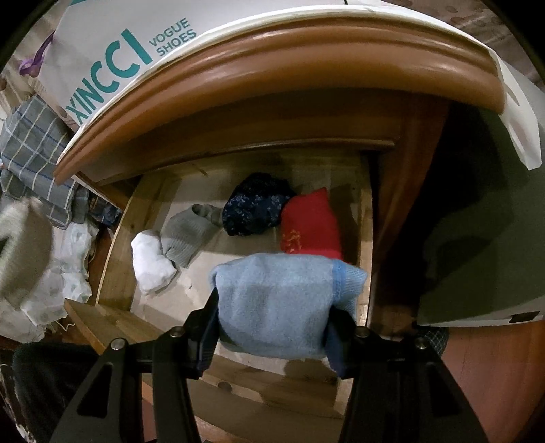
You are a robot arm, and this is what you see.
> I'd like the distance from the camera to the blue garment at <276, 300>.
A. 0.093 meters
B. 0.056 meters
A.
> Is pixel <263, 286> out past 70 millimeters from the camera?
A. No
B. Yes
B.
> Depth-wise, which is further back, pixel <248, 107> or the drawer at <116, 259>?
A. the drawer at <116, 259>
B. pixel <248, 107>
A.
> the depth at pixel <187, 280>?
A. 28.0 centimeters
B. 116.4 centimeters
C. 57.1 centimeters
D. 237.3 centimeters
A.
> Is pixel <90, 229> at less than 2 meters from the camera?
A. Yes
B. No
A.
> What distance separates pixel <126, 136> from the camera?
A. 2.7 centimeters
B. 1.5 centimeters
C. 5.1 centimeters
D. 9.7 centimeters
D.
